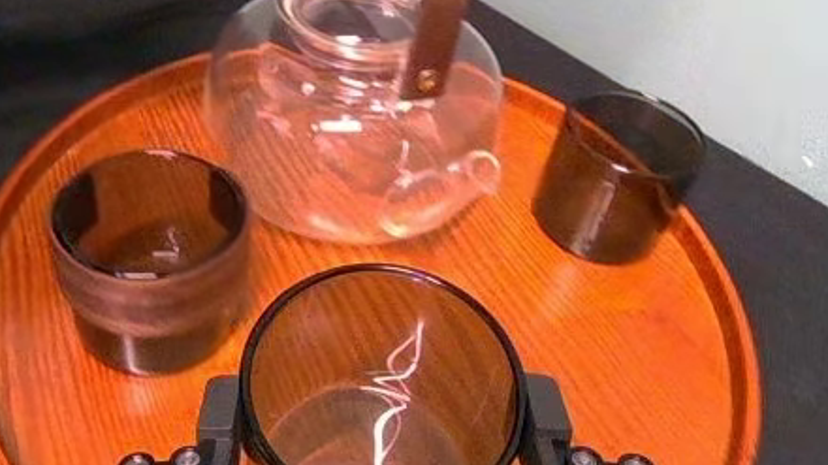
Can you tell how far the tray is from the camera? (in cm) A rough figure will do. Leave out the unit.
32
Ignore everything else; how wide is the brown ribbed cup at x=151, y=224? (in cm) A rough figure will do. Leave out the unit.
6
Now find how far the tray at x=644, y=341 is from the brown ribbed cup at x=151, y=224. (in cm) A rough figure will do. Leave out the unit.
22
